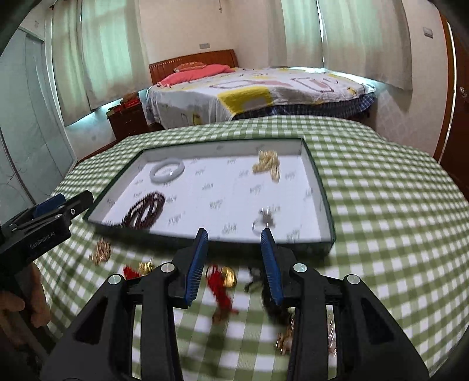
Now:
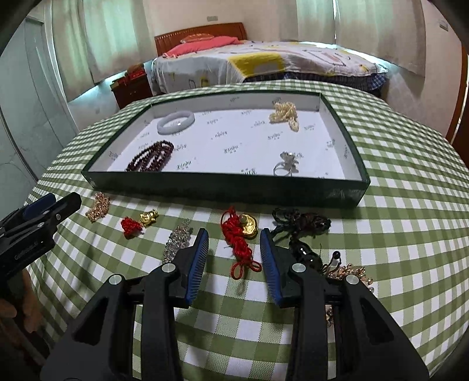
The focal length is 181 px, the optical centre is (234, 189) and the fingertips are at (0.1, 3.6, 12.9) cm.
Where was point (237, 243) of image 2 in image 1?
[219, 293]
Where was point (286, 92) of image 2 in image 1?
[269, 140]
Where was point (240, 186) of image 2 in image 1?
[222, 244]
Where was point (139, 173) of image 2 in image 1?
[135, 231]
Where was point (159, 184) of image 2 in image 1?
[153, 237]
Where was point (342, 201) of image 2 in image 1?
[312, 254]
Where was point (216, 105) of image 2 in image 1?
[204, 152]
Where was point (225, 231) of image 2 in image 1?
[210, 283]
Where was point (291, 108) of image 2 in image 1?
[273, 157]
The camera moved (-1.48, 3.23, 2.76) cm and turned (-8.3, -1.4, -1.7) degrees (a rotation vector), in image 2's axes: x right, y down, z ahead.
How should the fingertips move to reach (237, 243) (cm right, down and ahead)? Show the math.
Same point in image 1: (219, 293)
Lens distortion: too large to triangulate
Depth by eye ≈ 12.7 cm
Right of the camera = (x - centre x) · depth / focal length = (237 - 234) · 12.7 / 181 = 0.2 cm
Down from the camera = (y - centre y) · depth / focal length = (243 - 189) · 12.7 / 181 = 3.8 cm
From the fingertips = (right, down, depth) - fingertips = (0.2, 3.8, 12.7) - (0.1, 3.6, 12.9) = (0.1, 0.2, -0.2) cm
Between the fingers? yes
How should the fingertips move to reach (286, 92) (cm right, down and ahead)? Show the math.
Same point in image 1: (269, 140)
Lens distortion: too large to triangulate
Depth by eye ≈ 26.5 cm
Right of the camera ≈ 8.8 cm
Down from the camera ≈ -16.2 cm
From the fingertips = (right, down, depth) - fingertips = (8.8, -16.2, 26.5) - (0.1, 3.6, 12.9) = (8.7, -19.8, 13.6) cm
Between the fingers? no
